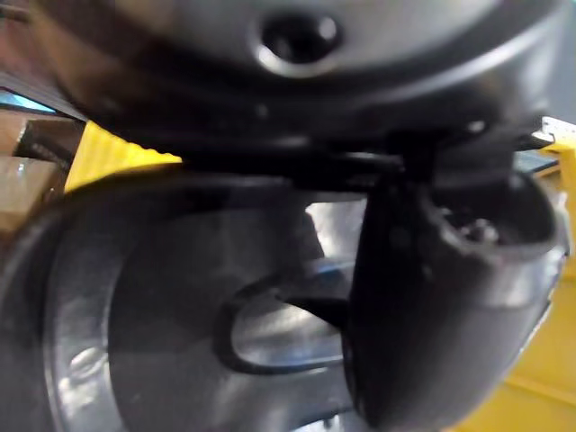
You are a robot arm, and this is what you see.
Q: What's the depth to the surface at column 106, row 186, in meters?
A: ~0.07 meters
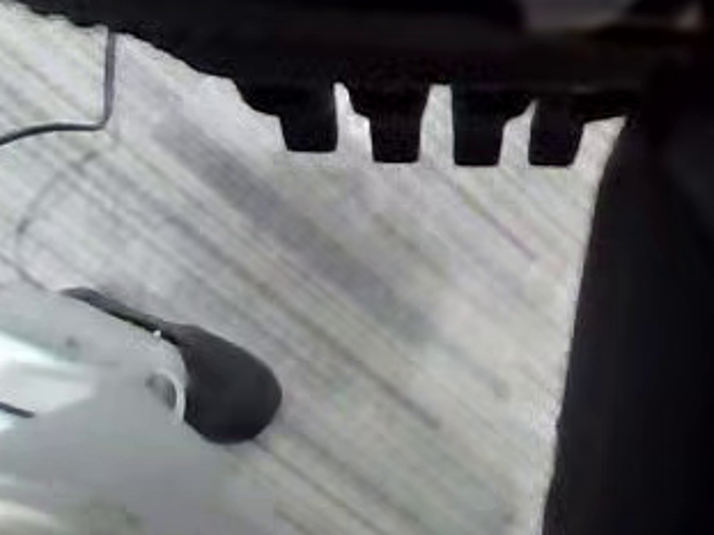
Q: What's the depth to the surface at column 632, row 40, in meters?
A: ~0.05 meters
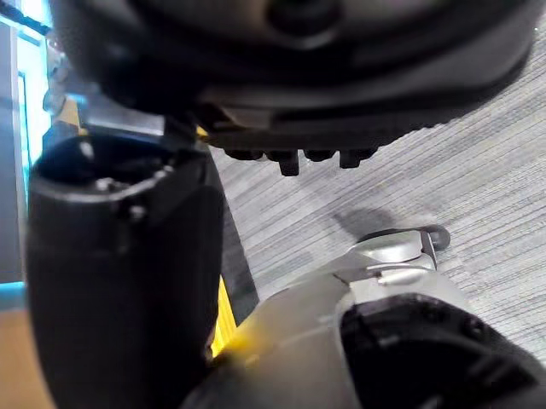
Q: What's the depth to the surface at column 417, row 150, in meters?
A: ~0.58 meters
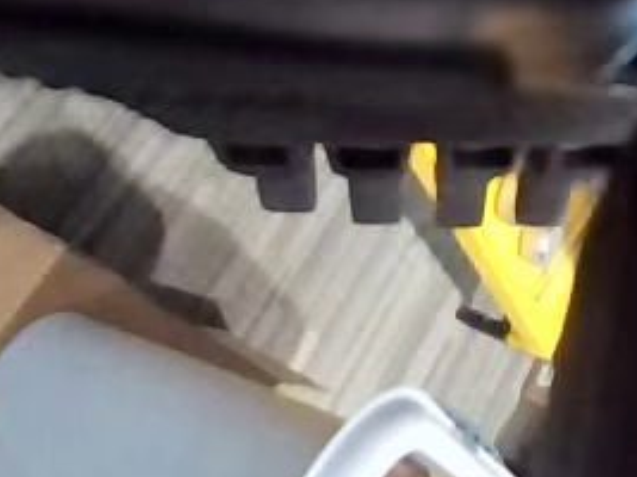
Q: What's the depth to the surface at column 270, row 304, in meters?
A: ~1.00 meters
